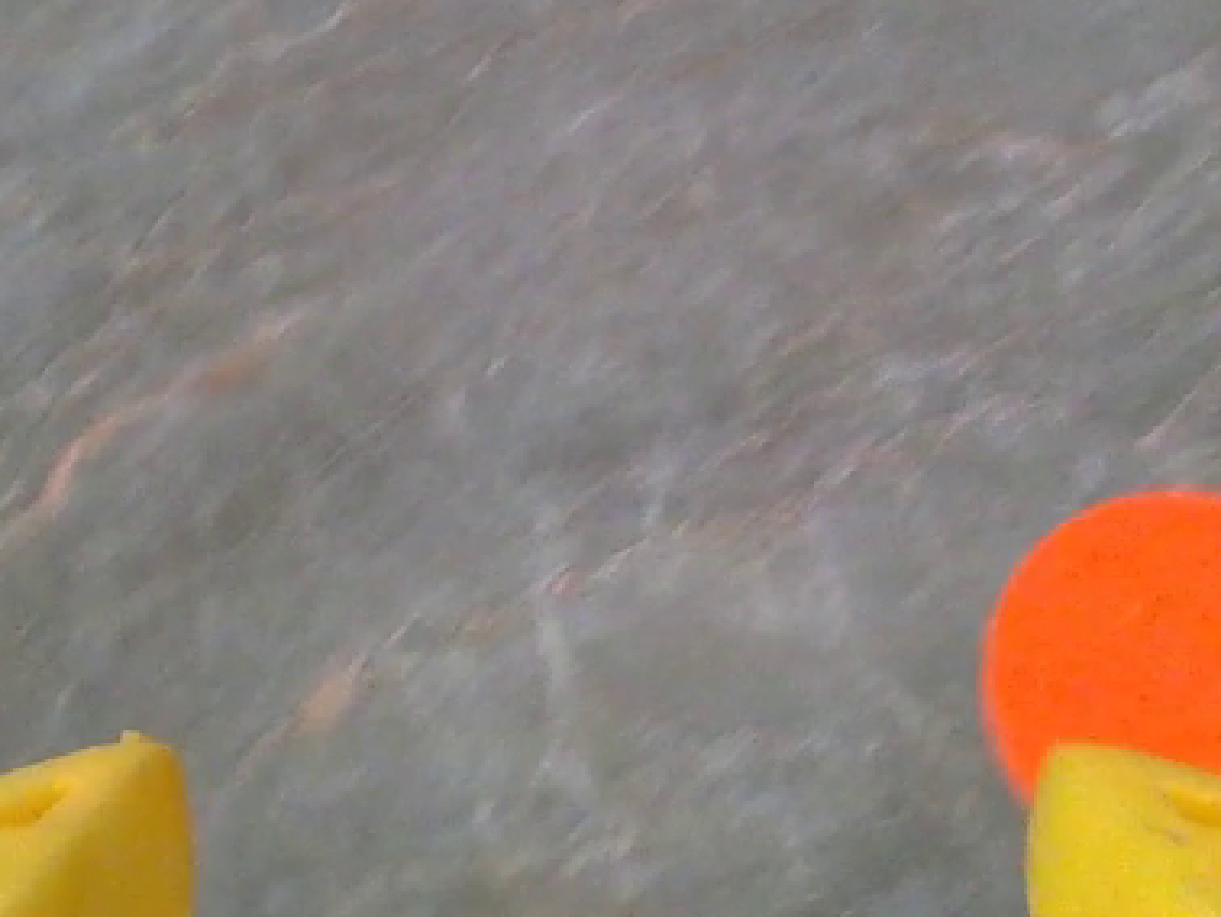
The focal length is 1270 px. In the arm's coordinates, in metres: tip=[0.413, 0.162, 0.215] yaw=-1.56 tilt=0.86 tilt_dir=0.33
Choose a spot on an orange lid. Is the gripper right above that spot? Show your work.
Orange lid: at (1180, 624)
Going straight down, the gripper lands at: (934, 797)
Offset right in the picture ≈ 0.046 m
Offset up in the picture ≈ 0.022 m
Picture right, in the arm's axes = (cos(yaw), sin(yaw)) = (cos(-1.56), sin(-1.56)) = (0.011, -1.000)
Picture up, in the arm's axes = (-sin(yaw), cos(yaw)) = (1.000, 0.011)
Move = offset right · picture right + offset up · picture up = 0.046 · (0.011, -1.000) + 0.022 · (1.000, 0.011) = (0.023, -0.046) m
Goal = tip + move = (0.413, 0.162) + (0.023, -0.046) = (0.436, 0.116) m
Length of the move = √(0.023² + (-0.046)²) = 0.051 m
Lined up (within 0.02 m)? 0.051 ≥ 0.02, so no
